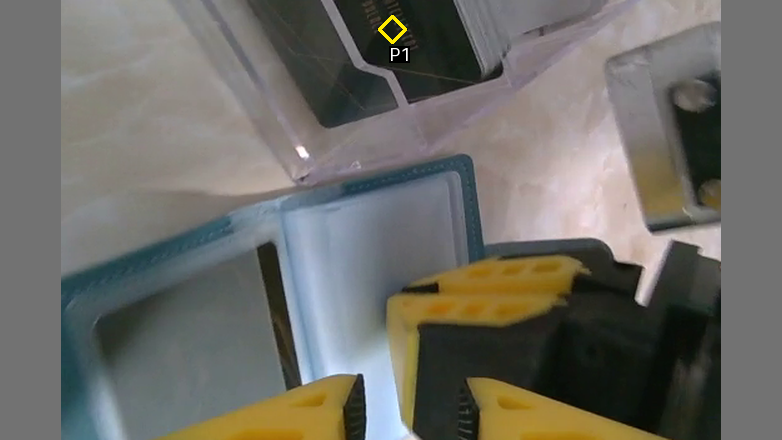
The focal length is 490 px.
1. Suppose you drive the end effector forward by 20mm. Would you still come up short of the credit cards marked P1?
yes
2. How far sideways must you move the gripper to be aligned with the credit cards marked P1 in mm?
Approximately 5mm left.
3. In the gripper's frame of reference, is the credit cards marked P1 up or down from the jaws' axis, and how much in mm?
Approximately 62mm up.
